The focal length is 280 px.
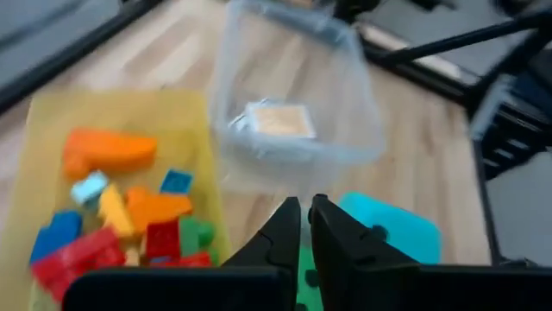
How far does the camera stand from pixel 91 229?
1.036ft

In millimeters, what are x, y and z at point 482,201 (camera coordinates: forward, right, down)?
(511, 378, 81)

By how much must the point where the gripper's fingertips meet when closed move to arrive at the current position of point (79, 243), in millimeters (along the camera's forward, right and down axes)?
(139, -189, 58)

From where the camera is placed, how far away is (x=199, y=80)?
0.495 m

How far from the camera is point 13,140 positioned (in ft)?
1.142

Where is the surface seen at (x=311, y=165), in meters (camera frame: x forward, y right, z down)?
(0.454, 0.054, 0.012)

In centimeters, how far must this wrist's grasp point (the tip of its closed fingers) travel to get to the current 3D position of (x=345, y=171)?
37.0

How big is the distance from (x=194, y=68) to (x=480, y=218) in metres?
0.577

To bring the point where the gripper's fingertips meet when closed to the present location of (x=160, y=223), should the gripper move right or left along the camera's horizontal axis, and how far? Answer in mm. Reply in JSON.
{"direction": "left", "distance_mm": 134}

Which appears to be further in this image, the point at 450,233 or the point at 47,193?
the point at 450,233

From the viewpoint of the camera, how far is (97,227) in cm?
31.8

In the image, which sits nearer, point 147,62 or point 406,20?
point 147,62

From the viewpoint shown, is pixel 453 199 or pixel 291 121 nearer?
pixel 291 121

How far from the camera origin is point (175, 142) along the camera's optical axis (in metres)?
0.410

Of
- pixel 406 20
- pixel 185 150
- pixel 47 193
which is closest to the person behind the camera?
pixel 47 193

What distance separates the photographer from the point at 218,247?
342mm

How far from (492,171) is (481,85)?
0.930 ft

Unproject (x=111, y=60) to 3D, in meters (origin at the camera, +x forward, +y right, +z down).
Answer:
(0.467, -0.281, -0.165)

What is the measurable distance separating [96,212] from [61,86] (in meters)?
0.217

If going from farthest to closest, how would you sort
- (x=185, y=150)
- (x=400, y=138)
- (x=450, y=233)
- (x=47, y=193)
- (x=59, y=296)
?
(x=400, y=138) → (x=450, y=233) → (x=185, y=150) → (x=47, y=193) → (x=59, y=296)

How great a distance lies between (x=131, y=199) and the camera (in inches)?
12.46

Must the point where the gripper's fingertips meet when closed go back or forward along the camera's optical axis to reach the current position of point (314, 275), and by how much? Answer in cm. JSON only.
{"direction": "forward", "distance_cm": 16.1}

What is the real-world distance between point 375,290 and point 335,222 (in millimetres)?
32

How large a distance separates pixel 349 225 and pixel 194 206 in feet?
1.036

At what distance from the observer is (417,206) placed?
46.3 centimetres

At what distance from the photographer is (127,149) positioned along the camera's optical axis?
346 mm

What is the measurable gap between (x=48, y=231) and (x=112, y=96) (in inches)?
6.63
